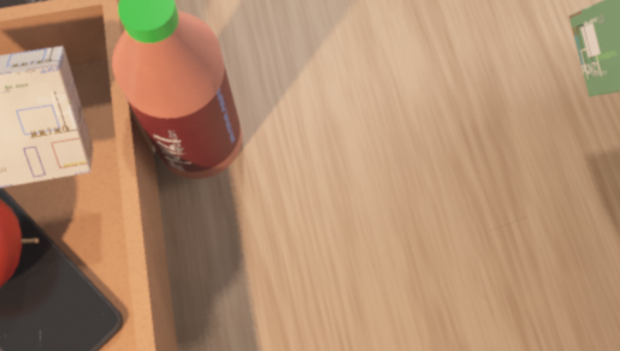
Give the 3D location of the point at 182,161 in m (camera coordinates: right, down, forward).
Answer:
(-0.088, -0.010, 0.516)

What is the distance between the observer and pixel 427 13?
59.3 cm

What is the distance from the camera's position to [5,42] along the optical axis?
53.6 centimetres

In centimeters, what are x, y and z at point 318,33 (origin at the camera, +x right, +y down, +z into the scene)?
(0.7, -11.4, 58.9)

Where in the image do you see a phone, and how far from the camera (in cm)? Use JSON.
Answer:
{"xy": [43, 310], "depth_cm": 50.5}

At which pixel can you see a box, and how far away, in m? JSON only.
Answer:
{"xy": [6, 119], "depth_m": 0.452}

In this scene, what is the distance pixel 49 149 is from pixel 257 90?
0.167m

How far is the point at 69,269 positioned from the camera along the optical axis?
51.4 cm

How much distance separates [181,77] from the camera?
0.423 metres

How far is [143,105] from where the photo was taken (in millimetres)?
437

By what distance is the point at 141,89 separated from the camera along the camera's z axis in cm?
42.8

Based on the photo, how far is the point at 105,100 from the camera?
0.569 meters

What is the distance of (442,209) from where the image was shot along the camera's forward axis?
21.05 inches

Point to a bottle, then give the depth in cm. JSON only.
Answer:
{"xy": [176, 83], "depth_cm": 42.4}
